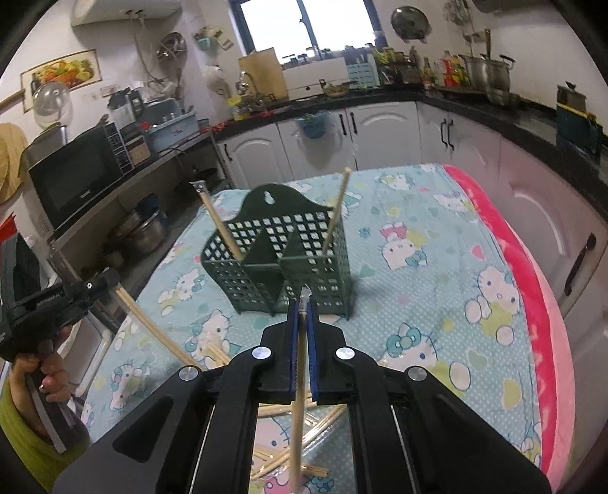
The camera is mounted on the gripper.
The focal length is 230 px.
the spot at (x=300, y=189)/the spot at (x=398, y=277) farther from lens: The spot at (x=300, y=189)
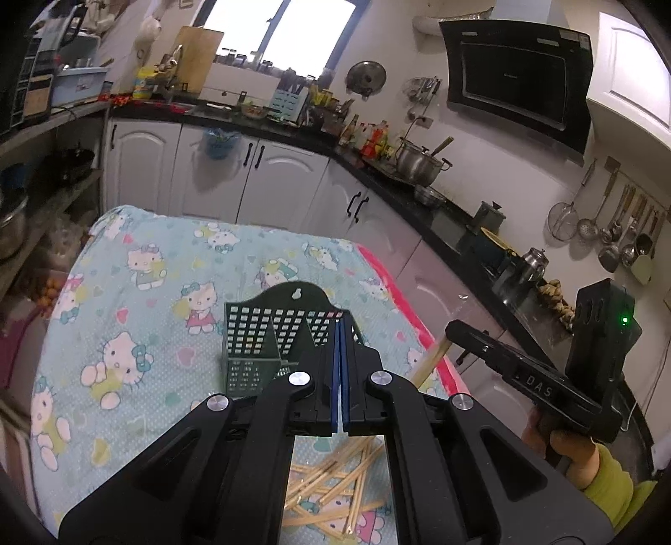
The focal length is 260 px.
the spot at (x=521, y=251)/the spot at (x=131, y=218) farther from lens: The spot at (x=521, y=251)
